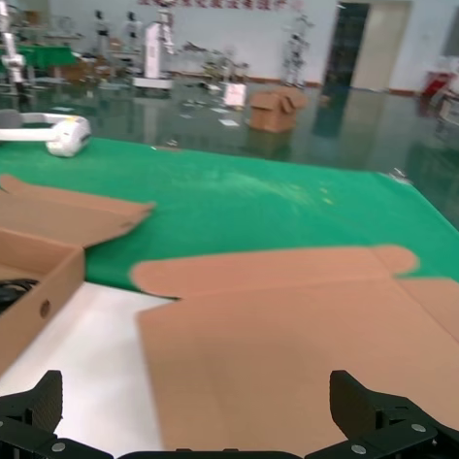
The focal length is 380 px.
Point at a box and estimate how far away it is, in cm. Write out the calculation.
Pixel: (276, 107)
Opposite edges: (276, 132), (280, 87)
Size in the image = sqrt((280 - 276)^2 + (132 - 87)^2) = 45 px
True size ≈ 39.3 cm
Depth = focal length * true size / size in the image = 380 * 39.3 / 45 = 331.9 cm
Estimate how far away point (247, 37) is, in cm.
546.8
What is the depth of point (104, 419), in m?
0.309
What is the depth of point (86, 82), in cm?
529.2
